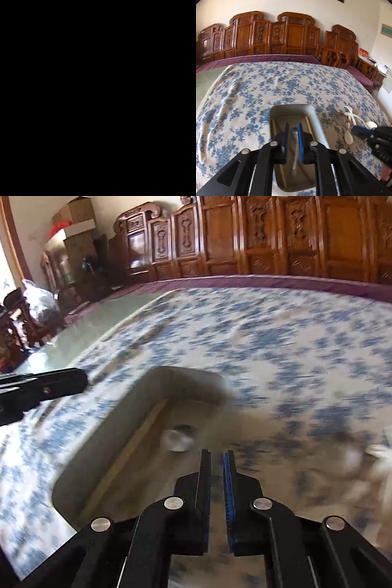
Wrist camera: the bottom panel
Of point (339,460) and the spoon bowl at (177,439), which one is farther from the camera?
spoon bowl at (177,439)
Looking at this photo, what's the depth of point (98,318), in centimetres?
76.0
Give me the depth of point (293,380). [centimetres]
29.6
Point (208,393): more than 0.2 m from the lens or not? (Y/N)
Y
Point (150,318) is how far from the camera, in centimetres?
59.3
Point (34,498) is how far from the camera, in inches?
9.5
